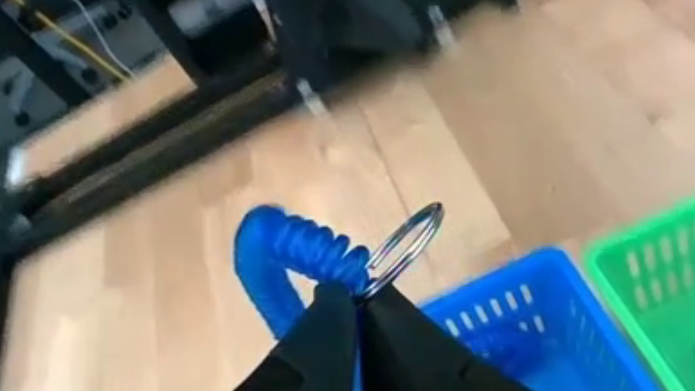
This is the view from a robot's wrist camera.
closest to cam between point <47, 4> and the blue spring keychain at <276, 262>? the blue spring keychain at <276, 262>
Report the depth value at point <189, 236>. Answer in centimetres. ~42.5 cm
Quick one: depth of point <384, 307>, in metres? ~0.091 m
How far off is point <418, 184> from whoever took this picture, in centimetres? ~36.7 cm
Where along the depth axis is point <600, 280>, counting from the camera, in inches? ~9.1 in
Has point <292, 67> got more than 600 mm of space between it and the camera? no
